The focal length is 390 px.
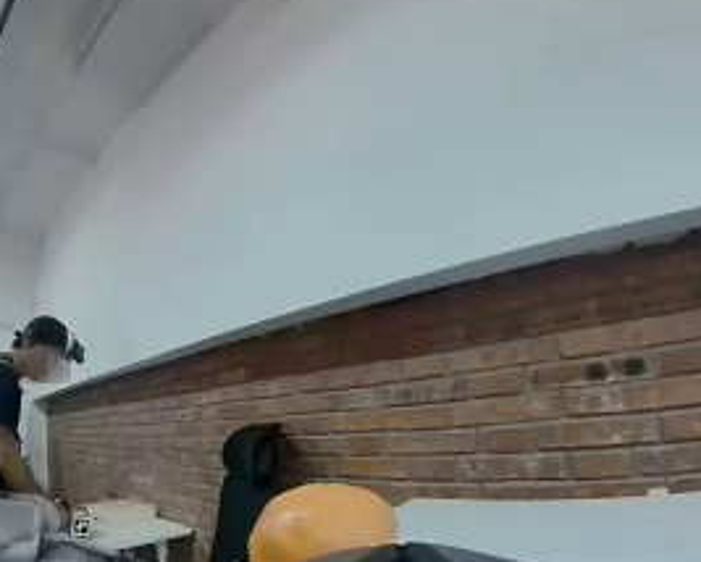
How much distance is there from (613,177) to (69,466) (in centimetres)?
362.3

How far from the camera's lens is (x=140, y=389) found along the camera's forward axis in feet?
5.93

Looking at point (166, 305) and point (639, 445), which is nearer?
point (639, 445)

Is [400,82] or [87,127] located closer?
[400,82]

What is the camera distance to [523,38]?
2.504ft

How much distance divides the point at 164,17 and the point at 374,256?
1.94 m

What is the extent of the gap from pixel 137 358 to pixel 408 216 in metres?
1.34

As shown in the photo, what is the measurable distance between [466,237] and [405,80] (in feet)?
1.55

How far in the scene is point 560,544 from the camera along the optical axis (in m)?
0.29

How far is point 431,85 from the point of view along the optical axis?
2.920 feet

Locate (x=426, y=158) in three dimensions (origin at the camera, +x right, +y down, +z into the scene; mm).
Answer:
(159, -268, 846)

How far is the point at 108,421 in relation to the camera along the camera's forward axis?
6.711 feet

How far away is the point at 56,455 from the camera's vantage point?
2869 mm

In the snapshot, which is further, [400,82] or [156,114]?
[156,114]

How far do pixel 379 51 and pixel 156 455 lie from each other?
177.1 centimetres

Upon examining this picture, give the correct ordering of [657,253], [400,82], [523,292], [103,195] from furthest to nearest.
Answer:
[103,195]
[400,82]
[523,292]
[657,253]

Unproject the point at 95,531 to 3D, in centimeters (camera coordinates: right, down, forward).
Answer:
(-101.1, 90.0, 121.5)

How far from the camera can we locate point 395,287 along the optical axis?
845 millimetres

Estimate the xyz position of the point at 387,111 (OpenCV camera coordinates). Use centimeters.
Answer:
(8.2, -41.9, 95.7)

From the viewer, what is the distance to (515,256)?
69.0cm

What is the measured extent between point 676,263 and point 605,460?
15.45 inches

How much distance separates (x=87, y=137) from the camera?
263.5cm

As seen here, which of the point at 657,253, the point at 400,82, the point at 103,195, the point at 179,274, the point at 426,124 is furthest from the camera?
the point at 103,195
